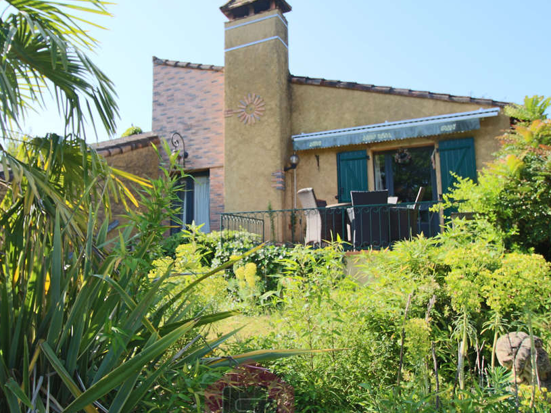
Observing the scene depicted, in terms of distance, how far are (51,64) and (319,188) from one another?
8674mm

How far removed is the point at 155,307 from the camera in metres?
2.46

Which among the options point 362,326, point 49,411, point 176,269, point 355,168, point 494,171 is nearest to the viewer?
point 49,411

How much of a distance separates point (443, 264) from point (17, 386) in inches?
116

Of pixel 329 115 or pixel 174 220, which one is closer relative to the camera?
pixel 174 220

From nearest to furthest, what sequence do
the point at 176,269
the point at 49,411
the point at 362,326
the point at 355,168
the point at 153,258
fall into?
the point at 49,411
the point at 153,258
the point at 362,326
the point at 176,269
the point at 355,168

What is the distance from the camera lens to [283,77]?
11868mm

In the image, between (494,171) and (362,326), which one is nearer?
(362,326)

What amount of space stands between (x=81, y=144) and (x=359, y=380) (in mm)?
2274

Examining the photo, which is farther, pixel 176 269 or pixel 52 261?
pixel 176 269

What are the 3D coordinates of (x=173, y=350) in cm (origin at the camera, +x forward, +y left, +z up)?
(220, 51, -72)

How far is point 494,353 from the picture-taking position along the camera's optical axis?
8.69ft

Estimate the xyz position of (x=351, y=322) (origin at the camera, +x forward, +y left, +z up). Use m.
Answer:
(2.64, -0.44, -0.68)

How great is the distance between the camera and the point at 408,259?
3487 mm

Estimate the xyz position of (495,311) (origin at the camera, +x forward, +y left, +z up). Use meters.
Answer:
(2.87, -1.36, -0.65)

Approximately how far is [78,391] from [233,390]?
697mm

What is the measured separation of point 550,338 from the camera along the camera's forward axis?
2.95 metres

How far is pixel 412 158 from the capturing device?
11.4 meters

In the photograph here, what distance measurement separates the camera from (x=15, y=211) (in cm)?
265

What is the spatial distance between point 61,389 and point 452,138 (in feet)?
34.5

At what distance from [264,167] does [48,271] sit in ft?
31.2

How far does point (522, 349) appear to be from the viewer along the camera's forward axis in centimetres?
232

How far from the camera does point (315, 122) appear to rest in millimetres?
11801
